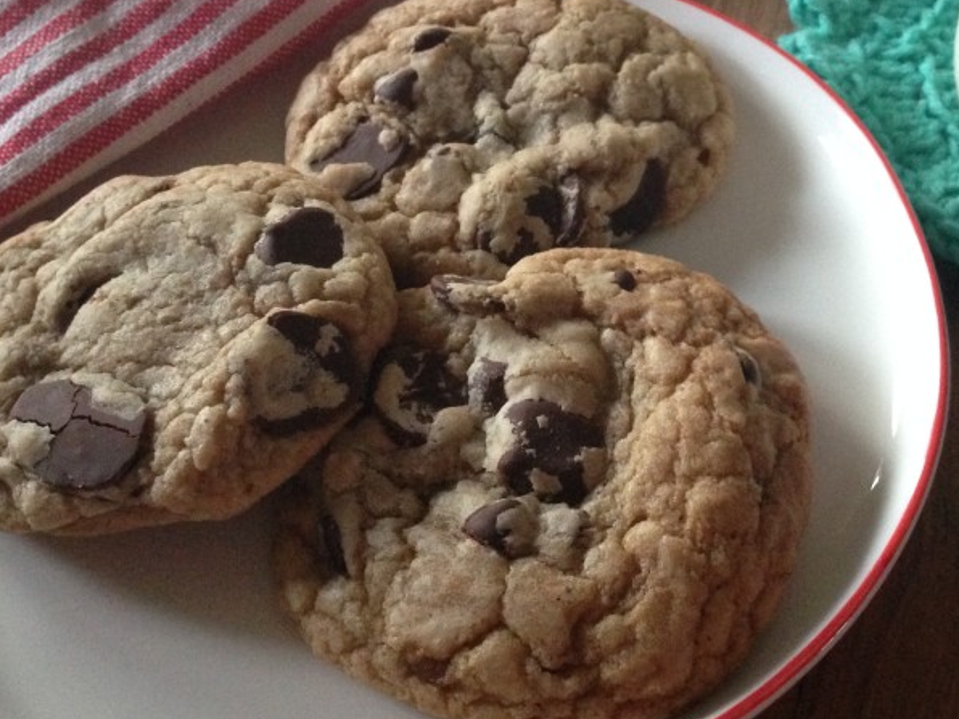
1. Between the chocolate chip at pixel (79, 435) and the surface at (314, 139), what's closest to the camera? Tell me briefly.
Going with the chocolate chip at pixel (79, 435).
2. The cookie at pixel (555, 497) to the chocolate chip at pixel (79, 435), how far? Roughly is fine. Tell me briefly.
About 3 inches apart.
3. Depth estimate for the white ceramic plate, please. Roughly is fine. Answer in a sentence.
The camera is 12 inches from the white ceramic plate.
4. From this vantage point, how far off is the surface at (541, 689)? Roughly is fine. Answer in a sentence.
The camera is 10 inches from the surface at (541, 689).
